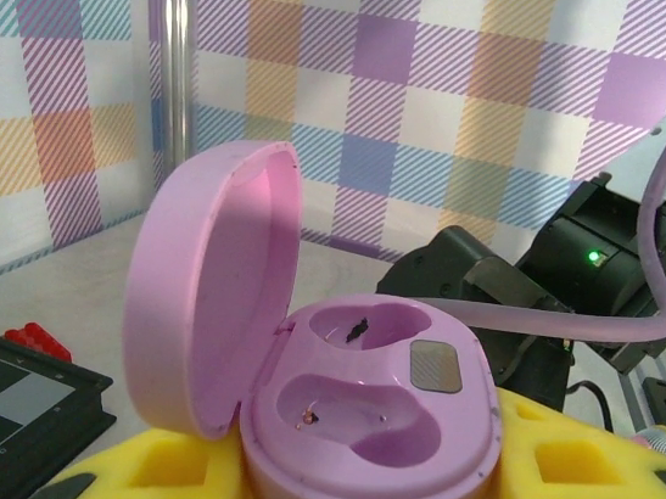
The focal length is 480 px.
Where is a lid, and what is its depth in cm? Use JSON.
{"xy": [246, 208], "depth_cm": 8.6}
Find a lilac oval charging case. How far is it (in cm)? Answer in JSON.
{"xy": [359, 397], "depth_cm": 7.5}
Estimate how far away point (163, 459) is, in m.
0.066
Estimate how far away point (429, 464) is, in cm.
5.9
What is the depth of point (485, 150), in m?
0.713
